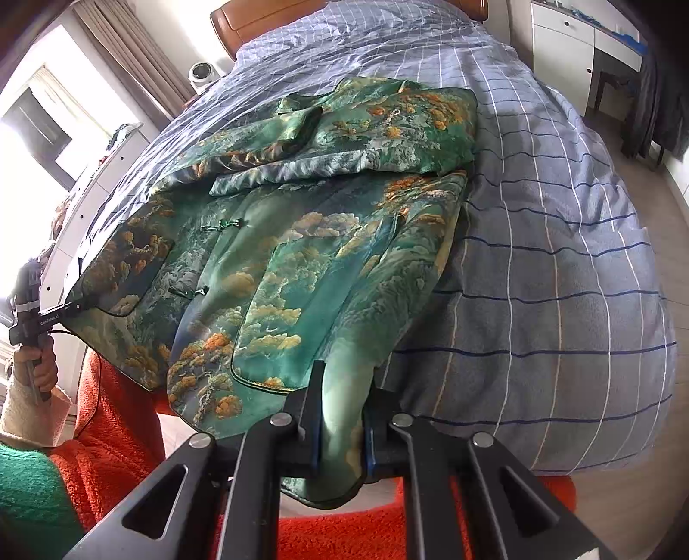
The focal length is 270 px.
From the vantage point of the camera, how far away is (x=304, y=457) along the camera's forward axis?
6.6cm

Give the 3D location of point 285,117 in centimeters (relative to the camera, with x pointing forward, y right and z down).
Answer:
(32.8, -8.0, -27.5)

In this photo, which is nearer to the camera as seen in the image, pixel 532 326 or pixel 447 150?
pixel 532 326

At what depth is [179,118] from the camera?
0.82m

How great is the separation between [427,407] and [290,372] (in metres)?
0.10

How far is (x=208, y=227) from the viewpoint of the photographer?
12.18 inches

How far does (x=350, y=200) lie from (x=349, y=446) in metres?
0.23

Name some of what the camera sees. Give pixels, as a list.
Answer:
- orange fleece garment (116, 431)
- wooden headboard (267, 17)

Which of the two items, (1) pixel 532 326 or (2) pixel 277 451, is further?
(1) pixel 532 326

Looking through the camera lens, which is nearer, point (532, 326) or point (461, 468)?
point (461, 468)

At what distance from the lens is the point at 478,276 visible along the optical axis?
0.607ft

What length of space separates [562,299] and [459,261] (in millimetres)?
95

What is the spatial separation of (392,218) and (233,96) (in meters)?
0.96

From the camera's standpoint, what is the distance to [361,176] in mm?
264

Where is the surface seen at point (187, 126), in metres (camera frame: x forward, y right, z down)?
(0.692, -0.549, -0.620)

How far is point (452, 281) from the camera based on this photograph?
19.0cm

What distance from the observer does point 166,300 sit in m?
0.28

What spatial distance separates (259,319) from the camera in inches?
8.18
